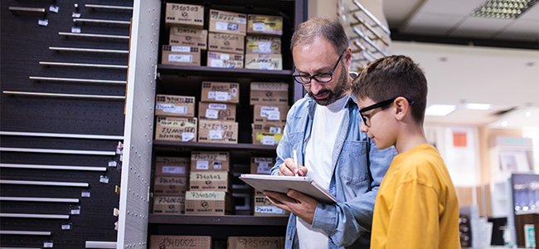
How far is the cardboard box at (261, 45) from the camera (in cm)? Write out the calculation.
Endpoints: (245, 44), (281, 45)
Physical size: about 21.2 cm
Apparent size = sqrt((281 - 245)^2 + (45 - 44)^2) = 36 px
Focal length: about 400 px
Depth = focal length * physical size / apparent size = 400 * 21.2 / 36 = 235.6 cm
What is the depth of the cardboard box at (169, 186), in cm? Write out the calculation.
Endpoints: (153, 186), (188, 187)
Physical size: about 19.6 cm
Apparent size = sqrt((188 - 153)^2 + (187 - 186)^2) = 35 px
Depth = focal length * physical size / apparent size = 400 * 19.6 / 35 = 224.0 cm
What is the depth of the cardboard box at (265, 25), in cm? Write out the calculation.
Endpoints: (247, 23), (282, 25)
Physical size: about 21.3 cm
Apparent size = sqrt((282 - 247)^2 + (25 - 23)^2) = 35 px
Depth = focal length * physical size / apparent size = 400 * 21.3 / 35 = 243.4 cm
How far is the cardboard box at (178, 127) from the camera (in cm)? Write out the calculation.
Endpoints: (155, 127), (197, 129)
Physical size: about 23.1 cm
Apparent size = sqrt((197 - 155)^2 + (129 - 127)^2) = 42 px
Depth = focal length * physical size / apparent size = 400 * 23.1 / 42 = 220.0 cm
